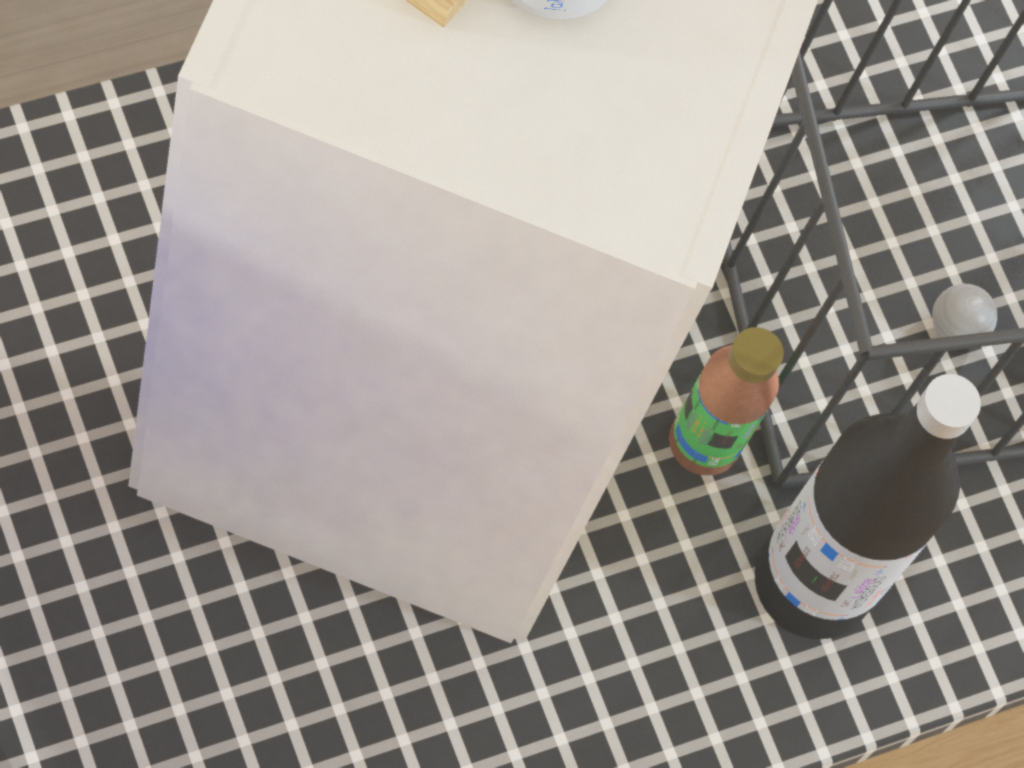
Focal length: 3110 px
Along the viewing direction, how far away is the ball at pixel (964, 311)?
approx. 6.4 ft
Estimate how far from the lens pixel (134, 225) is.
approx. 6.4 ft
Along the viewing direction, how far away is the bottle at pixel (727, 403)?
approx. 6.0 ft
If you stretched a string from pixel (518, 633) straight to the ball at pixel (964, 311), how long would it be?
approx. 1.2 ft
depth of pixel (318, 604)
approx. 6.1 ft
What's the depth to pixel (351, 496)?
approx. 5.8 ft
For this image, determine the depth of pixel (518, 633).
approx. 6.1 ft
